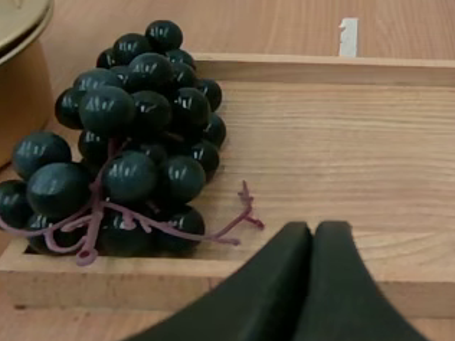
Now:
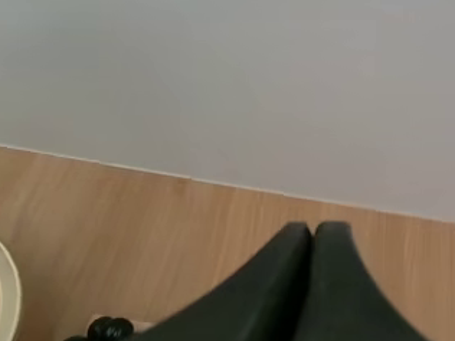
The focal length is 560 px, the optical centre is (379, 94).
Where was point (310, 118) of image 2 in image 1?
out of view
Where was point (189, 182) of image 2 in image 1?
out of view
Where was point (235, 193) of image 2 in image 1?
out of view
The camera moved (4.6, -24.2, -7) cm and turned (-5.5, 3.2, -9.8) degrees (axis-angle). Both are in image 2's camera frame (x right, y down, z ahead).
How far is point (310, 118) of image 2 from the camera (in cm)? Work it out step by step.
In image 1: out of view, so can't triangulate
Depth ≈ 46.3 cm
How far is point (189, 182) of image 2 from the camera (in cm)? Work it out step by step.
In image 1: out of view, so can't triangulate
Depth ≈ 52.4 cm
